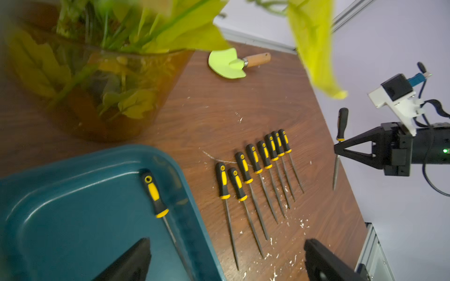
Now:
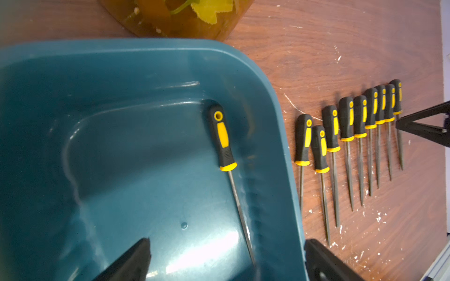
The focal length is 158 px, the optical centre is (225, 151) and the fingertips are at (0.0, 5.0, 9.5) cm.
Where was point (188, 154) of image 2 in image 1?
[128, 211]
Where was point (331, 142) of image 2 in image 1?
[245, 176]
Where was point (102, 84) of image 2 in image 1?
[54, 180]
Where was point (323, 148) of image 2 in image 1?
[238, 182]
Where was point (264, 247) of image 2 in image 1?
[204, 272]
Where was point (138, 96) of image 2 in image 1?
[84, 177]
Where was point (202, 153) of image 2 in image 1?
[141, 207]
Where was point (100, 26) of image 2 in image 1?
[52, 136]
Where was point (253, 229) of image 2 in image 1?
[191, 259]
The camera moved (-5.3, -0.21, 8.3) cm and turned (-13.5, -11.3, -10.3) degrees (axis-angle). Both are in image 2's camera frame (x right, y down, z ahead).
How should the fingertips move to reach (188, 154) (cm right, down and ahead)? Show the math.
In image 1: (128, 211)
Lens distortion: small
With the camera's turn undone = (128, 211) rotated by (13.5, 11.3, 10.3) degrees = (165, 155)
Disparity in x = 165 − 188 = -23 px
Pixels from centre = 165 − 225 = -60 px
Depth = (focal length × move right − pixels from centre × move ahead) ÷ disparity = (158 × (-5.3) − (-60) × 8.3) ÷ (-23) = (-837.4 − (-498)) ÷ (-23) = -339.4 ÷ (-23) = 14.8 cm
Right of the camera = (x − centre x) × depth ÷ focal length = (188 − 225) × 14.8 ÷ 158 = -3.5 cm
Down from the camera = (y − centre y) × depth ÷ focal length = (154 − 151) × 14.8 ÷ 158 = 0.3 cm
Offset = (right, down, depth) − fingertips = (-3.5, 0.3, 14.8) − (0.0, 5.0, 9.5) = (-3.5, -4.7, 5.3) cm
Between the fingers? no
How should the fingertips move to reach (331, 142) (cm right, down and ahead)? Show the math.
In image 1: (245, 176)
Lens distortion: small
With the camera's turn undone = (245, 176) rotated by (13.5, 11.3, 10.3) degrees = (276, 145)
Disparity in x = 276 − 331 = -55 px
Pixels from centre = 276 − 225 = 51 px
Depth = (focal length × move right − pixels from centre × move ahead) ÷ disparity = (158 × (-5.3) − 51 × 8.3) ÷ (-55) = (-837.4 − 423.3) ÷ (-55) = -1260.7 ÷ (-55) = 22.9 cm
Right of the camera = (x − centre x) × depth ÷ focal length = (331 − 225) × 22.9 ÷ 158 = 15.4 cm
Down from the camera = (y − centre y) × depth ÷ focal length = (142 − 151) × 22.9 ÷ 158 = -1.3 cm
Offset = (right, down, depth) − fingertips = (15.4, -1.3, 22.9) − (0.0, 5.0, 9.5) = (15.4, -6.3, 13.4) cm
Between the fingers? no
